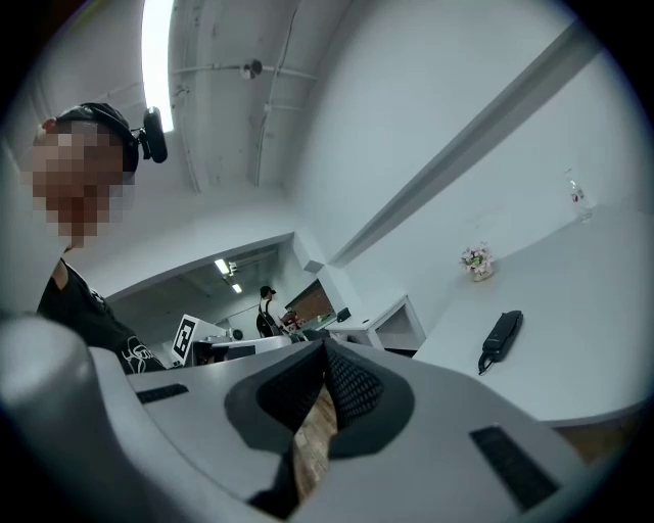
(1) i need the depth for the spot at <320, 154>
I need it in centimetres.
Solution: 141.6 cm
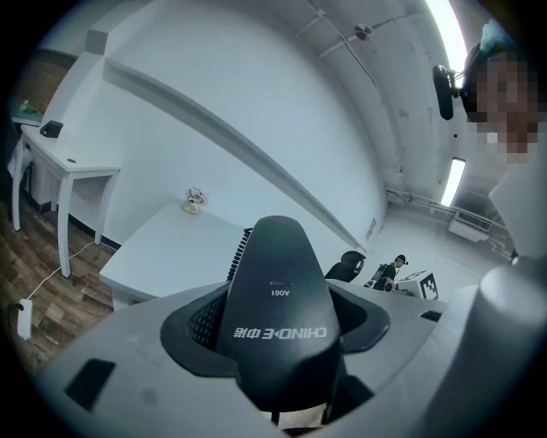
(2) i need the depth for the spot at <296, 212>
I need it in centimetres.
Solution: 156.5 cm
